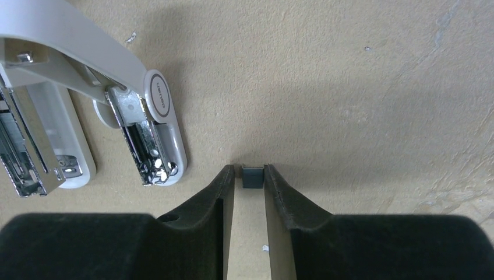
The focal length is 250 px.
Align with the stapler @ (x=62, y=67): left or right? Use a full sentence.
To line up with the stapler @ (x=62, y=67), the gripper must shift left.
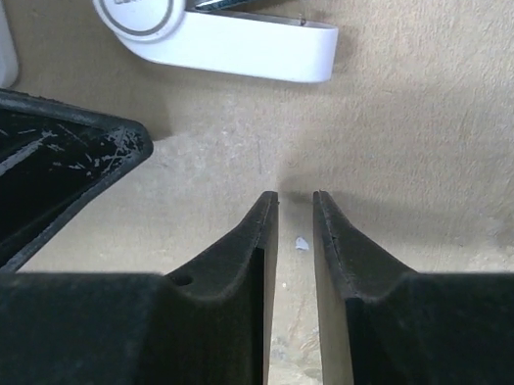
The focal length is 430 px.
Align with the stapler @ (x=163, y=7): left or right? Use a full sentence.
To line up with the stapler @ (x=163, y=7), the gripper must shift left.
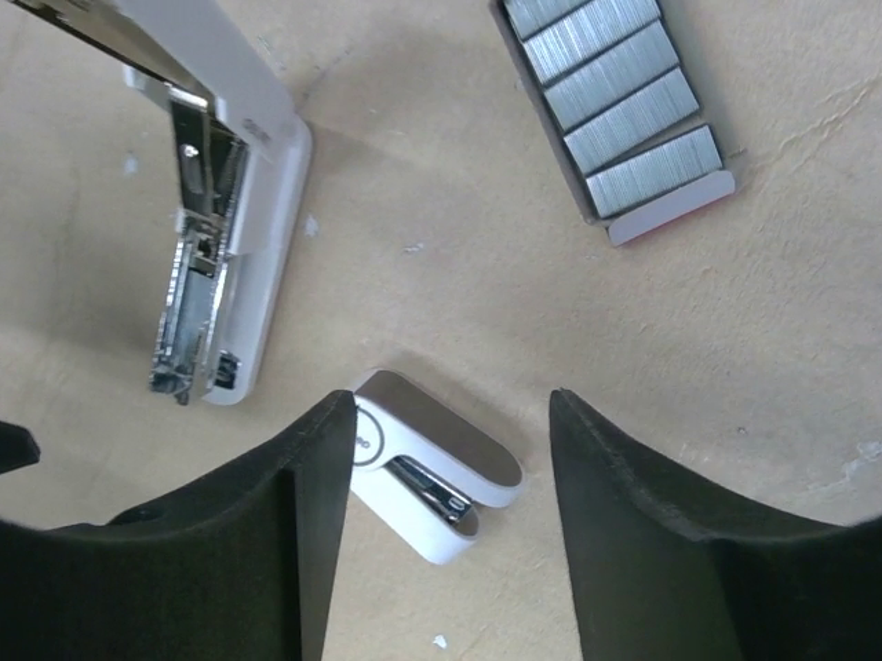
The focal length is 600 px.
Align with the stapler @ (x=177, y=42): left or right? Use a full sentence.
To line up with the stapler @ (x=177, y=42), the gripper must shift left.
